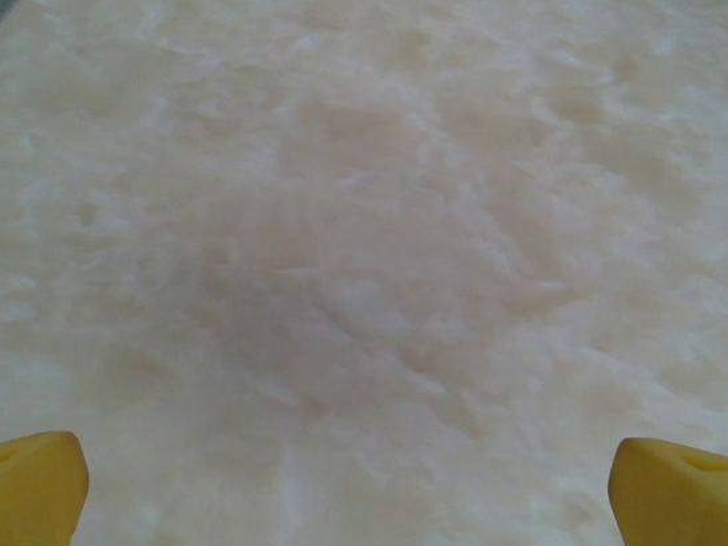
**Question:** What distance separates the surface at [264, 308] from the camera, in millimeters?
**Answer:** 247 millimeters.

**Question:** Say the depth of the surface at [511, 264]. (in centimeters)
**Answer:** 27.8 centimeters.

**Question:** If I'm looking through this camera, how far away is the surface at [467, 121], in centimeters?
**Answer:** 31.9 centimeters.

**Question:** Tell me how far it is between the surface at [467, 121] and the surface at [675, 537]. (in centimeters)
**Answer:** 27.3 centimeters.

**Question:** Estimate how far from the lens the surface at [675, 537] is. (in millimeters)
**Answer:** 80 millimeters.

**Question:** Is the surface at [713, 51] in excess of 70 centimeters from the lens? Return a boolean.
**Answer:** False

